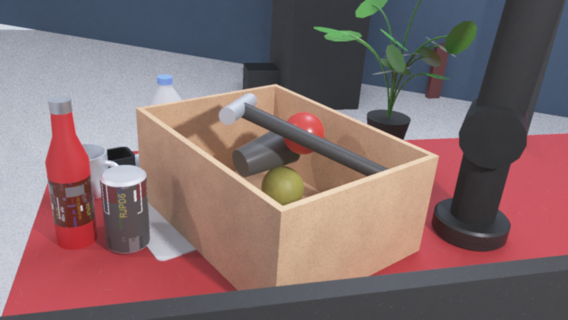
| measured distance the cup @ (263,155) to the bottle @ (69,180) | 11.9 inches |
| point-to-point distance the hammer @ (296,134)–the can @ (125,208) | 10.9 inches |
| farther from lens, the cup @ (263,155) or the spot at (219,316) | the cup @ (263,155) |
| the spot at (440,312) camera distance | 17.0 inches |
